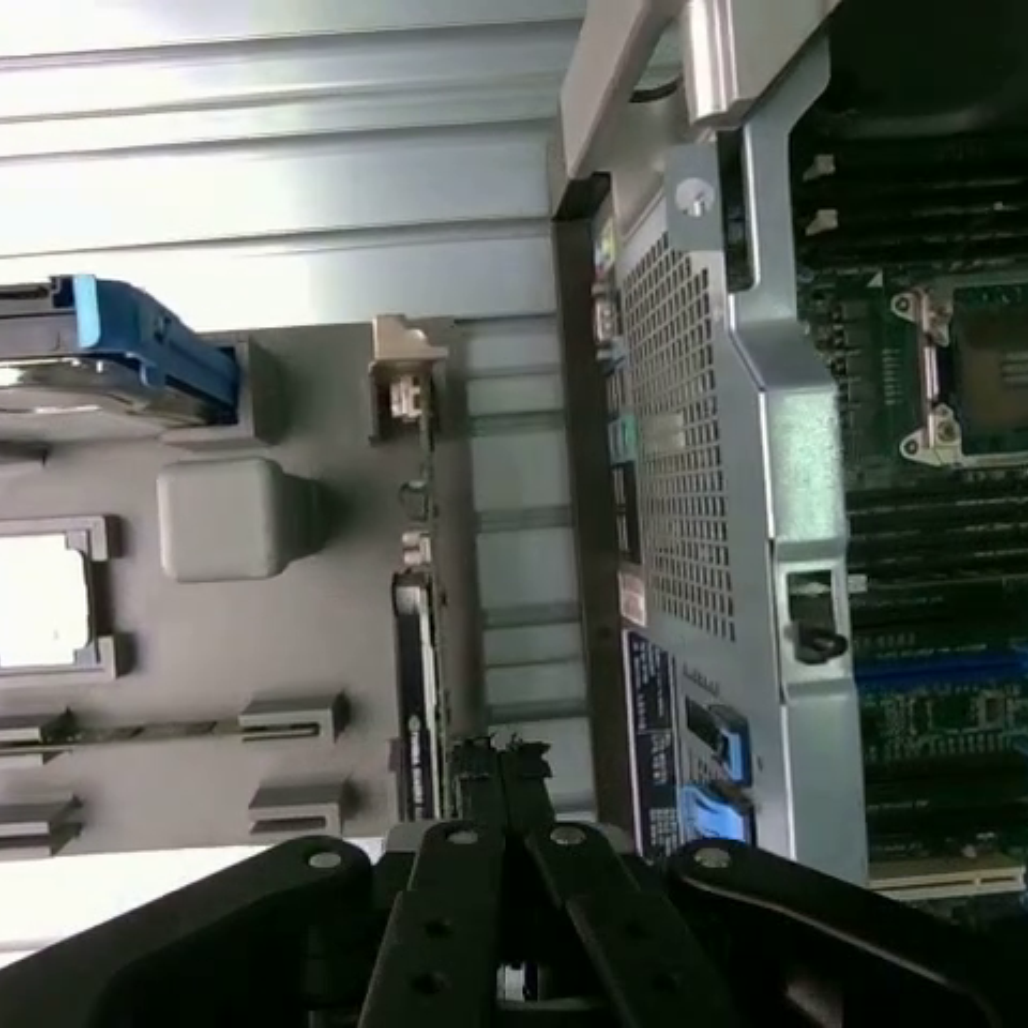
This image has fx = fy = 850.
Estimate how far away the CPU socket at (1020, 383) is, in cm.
33.6
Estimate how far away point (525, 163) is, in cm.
34.2
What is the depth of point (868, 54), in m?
0.267
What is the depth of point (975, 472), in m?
0.329
